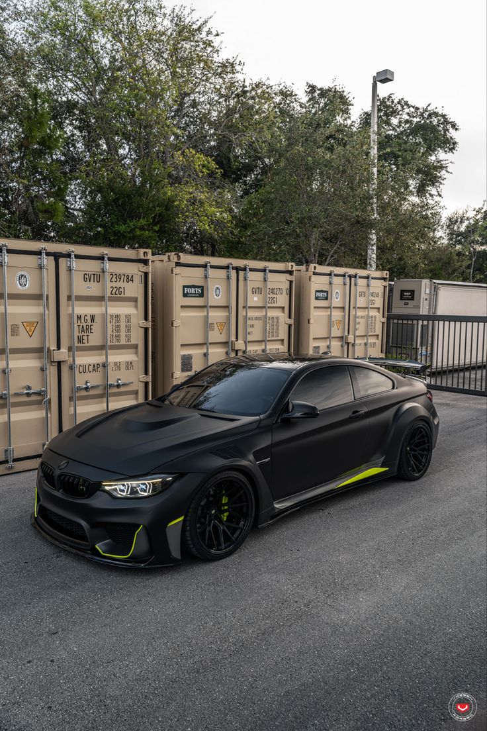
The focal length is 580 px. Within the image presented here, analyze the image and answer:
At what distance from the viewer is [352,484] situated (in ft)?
18.9

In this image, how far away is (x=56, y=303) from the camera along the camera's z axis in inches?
281

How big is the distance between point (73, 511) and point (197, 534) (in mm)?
930

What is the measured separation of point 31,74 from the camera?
19297 millimetres

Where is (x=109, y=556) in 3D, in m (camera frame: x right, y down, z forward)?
(-0.97, 1.38, 4.19)

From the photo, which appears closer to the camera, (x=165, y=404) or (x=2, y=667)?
(x=2, y=667)

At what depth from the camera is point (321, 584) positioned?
13.8 feet

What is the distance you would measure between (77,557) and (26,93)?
18206 millimetres

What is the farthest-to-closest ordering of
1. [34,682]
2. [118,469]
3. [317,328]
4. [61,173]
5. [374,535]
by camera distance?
[61,173], [317,328], [374,535], [118,469], [34,682]

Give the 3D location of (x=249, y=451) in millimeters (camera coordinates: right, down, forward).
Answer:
(51, 699, 4730)

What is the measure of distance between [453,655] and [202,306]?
6.27 m

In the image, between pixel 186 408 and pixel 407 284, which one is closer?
pixel 186 408

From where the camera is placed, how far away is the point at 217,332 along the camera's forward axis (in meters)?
9.07

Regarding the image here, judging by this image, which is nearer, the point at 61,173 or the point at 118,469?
the point at 118,469

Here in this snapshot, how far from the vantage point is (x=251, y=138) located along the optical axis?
21406 millimetres

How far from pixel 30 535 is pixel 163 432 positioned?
1.52m

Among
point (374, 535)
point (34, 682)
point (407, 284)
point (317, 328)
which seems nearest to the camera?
point (34, 682)

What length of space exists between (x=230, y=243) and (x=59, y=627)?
1931 centimetres

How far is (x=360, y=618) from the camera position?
12.4ft

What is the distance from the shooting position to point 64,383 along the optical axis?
731 cm

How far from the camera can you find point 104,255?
7535 millimetres

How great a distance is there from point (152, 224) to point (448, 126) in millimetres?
20505

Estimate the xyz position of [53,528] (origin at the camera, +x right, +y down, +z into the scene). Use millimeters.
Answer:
(-1499, 1289, 4586)
